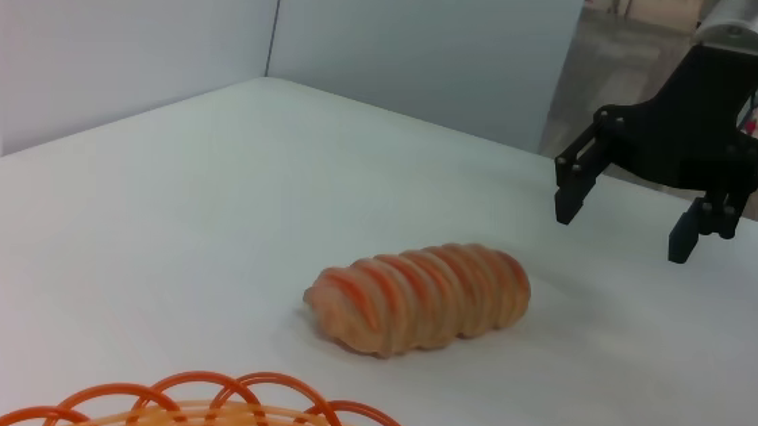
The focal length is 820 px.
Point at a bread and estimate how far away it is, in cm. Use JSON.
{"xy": [387, 304], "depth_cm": 41.6}
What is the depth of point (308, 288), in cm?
43.7
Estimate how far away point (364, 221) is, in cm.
58.7
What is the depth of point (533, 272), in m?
0.562
